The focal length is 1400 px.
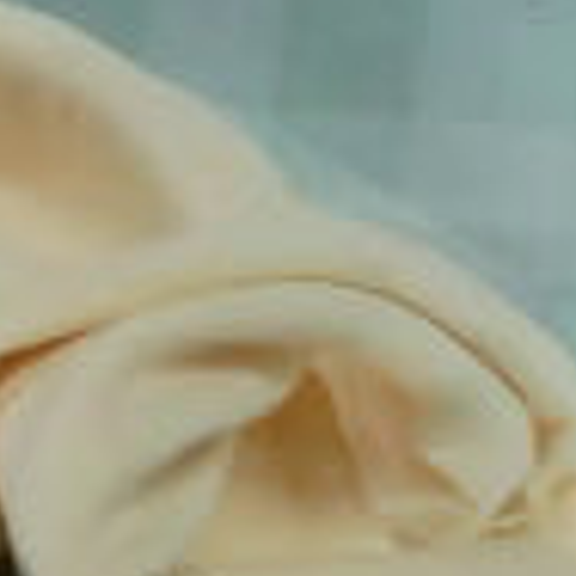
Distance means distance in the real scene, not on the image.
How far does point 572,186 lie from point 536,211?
0.034 ft

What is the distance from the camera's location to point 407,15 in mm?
377

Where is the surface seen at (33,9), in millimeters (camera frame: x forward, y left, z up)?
(407, 74, 82)

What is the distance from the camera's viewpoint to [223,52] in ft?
1.282

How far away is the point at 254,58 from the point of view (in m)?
0.388

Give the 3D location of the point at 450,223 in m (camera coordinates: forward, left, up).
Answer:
(0.373, -0.041, 0.016)

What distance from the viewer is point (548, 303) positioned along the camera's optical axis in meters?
0.366

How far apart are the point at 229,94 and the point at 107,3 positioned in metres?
0.047

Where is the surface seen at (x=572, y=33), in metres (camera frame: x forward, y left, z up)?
(0.366, -0.069, 0.063)

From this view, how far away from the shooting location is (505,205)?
1.213 ft

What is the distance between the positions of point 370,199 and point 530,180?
0.131ft

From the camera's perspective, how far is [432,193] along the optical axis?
0.375m

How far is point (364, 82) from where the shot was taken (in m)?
0.380

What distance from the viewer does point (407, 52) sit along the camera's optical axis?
37.7 centimetres

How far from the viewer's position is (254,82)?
0.388m
